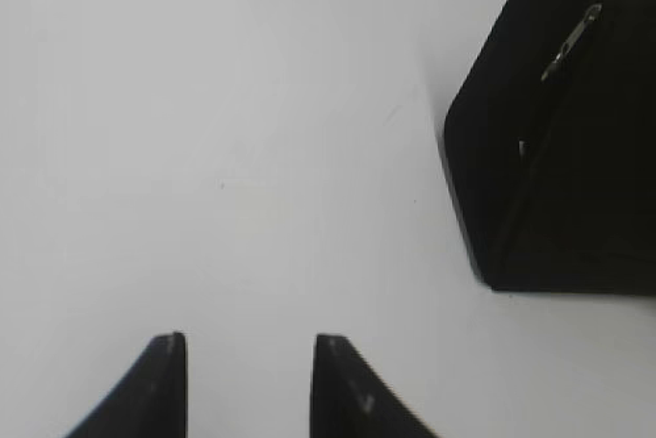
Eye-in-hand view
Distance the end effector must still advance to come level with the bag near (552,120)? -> 8.6 in
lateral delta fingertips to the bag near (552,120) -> Right: 6.0 in
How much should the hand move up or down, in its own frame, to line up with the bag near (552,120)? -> Up: 0.1 in
